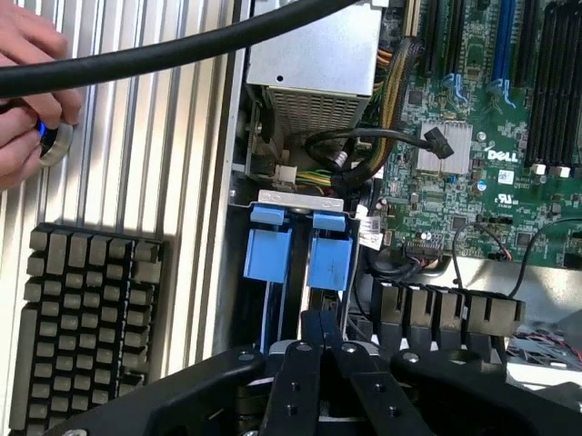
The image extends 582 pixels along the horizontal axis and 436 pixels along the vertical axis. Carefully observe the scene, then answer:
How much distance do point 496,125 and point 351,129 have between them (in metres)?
0.17

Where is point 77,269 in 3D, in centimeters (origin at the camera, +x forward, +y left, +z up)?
(32.5, 19.5, -4.3)

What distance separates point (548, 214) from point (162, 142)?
1.194ft

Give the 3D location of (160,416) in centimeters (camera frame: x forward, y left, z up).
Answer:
(8.1, 3.0, -4.4)

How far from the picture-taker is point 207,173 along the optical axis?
34.6cm

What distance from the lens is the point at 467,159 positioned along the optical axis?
30.2 centimetres

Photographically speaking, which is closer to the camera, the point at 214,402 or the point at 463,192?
the point at 214,402

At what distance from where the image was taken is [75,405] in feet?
1.06

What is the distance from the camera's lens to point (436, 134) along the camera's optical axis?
264 millimetres

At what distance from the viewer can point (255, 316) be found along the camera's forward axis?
235 millimetres

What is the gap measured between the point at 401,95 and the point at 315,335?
181 mm

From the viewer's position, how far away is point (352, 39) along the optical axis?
17.2 cm

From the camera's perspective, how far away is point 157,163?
35.0cm

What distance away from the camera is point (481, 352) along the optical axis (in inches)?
9.53

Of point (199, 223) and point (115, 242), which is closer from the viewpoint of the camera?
point (115, 242)

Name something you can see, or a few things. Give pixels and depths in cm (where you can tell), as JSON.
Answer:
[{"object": "keyboard", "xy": [87, 331], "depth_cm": 32.4}, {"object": "thick black cable", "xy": [182, 50]}, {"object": "disk", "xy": [327, 262], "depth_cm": 18.5}]

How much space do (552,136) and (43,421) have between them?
0.53 metres
